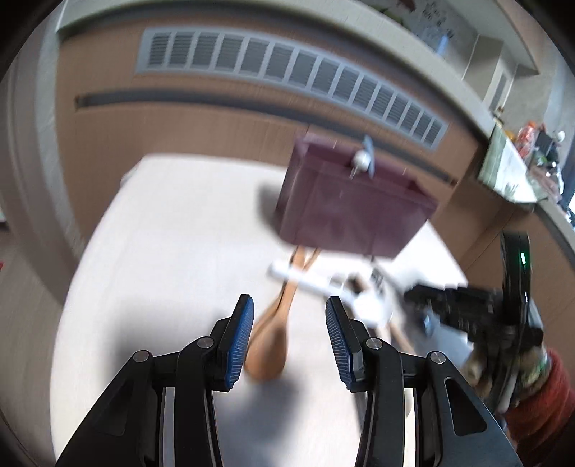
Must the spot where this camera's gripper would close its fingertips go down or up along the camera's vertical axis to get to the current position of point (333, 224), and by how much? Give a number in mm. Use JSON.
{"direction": "up", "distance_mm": 54}

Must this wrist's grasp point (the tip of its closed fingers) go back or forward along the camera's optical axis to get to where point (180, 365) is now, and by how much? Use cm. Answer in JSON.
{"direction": "back", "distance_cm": 7.0}

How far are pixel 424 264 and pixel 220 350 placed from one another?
35.1 cm

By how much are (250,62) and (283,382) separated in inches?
15.08

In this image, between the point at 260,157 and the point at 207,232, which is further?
the point at 260,157

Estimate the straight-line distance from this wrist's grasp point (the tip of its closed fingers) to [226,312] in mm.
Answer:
72

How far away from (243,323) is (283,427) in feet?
0.33

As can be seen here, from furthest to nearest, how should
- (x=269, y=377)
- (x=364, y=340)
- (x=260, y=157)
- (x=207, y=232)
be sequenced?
(x=260, y=157), (x=207, y=232), (x=269, y=377), (x=364, y=340)

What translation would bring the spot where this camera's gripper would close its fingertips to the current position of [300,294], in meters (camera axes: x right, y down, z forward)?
(0.012, 0.015, 0.081)

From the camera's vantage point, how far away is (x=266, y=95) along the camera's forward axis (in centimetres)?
28.2

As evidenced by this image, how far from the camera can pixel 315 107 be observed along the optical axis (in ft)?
1.01

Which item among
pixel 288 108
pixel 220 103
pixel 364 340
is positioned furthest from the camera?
pixel 288 108

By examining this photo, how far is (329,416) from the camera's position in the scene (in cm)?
13.2

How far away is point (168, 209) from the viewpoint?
235 millimetres

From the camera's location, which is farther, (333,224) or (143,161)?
(143,161)

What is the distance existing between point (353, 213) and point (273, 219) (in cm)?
10.4

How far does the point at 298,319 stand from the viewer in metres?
0.19

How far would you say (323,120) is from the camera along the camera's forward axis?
327mm

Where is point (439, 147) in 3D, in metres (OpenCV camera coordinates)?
(0.339, -0.214, 0.376)

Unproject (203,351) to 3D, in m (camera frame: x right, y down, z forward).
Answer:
(-0.031, 0.040, 0.070)

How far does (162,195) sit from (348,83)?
324mm

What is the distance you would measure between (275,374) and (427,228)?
1.452 ft

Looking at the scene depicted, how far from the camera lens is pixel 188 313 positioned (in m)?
0.16

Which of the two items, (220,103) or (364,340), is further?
(220,103)

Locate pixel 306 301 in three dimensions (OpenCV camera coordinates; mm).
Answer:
(18, 56, 208)

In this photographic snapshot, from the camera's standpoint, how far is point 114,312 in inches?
5.32

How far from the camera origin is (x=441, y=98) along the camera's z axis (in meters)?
0.29
